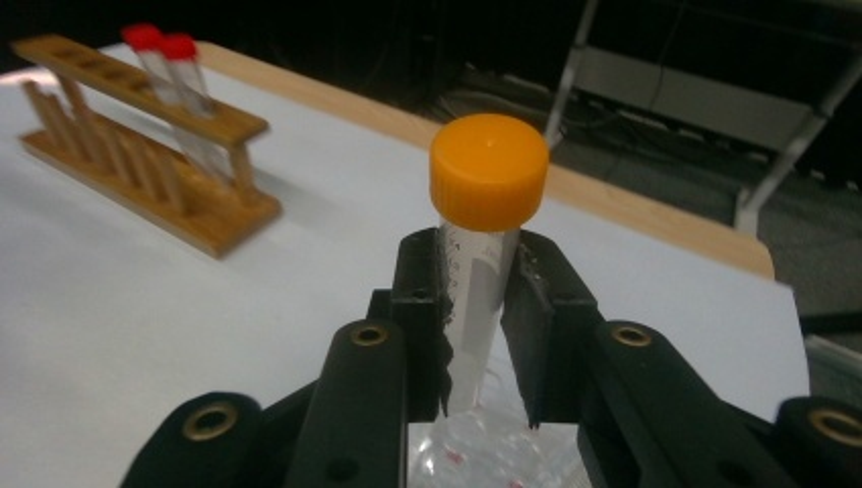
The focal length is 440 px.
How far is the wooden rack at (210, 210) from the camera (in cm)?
34.5
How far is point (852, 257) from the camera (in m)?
1.446
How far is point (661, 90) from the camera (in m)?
1.505
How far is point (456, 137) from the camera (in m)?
0.069
